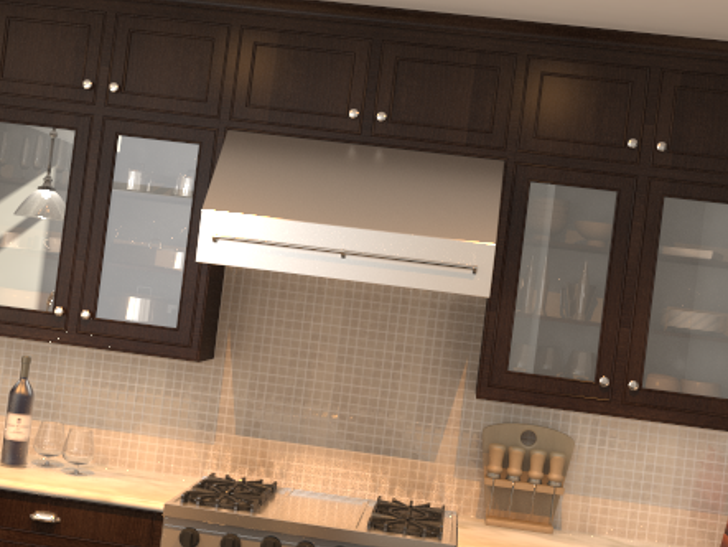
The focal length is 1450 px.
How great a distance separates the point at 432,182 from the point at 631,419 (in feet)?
3.67

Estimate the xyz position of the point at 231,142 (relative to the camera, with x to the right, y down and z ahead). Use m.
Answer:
(-0.44, -0.44, 4.83)

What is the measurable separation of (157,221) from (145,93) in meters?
0.44

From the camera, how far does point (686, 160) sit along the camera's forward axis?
4.78 metres

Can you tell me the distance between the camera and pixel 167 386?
518 cm

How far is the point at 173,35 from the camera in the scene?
16.1 feet

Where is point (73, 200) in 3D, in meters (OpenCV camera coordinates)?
(-0.99, -0.25, 4.91)

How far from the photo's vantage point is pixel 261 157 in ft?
15.7

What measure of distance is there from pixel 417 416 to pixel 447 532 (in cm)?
55

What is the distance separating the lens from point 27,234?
16.2 feet

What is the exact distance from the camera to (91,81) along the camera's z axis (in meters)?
4.91

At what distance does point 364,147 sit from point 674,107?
1.02 m

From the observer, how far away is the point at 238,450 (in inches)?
203

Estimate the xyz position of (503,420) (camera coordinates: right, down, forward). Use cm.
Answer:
(48, 51, 510)

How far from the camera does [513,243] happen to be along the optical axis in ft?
15.8

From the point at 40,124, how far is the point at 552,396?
1.95m

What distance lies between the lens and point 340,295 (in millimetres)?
5147

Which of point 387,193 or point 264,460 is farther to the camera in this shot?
point 264,460

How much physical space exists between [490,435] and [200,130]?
1.44m

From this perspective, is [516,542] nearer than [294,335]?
Yes

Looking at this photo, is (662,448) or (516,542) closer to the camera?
(516,542)
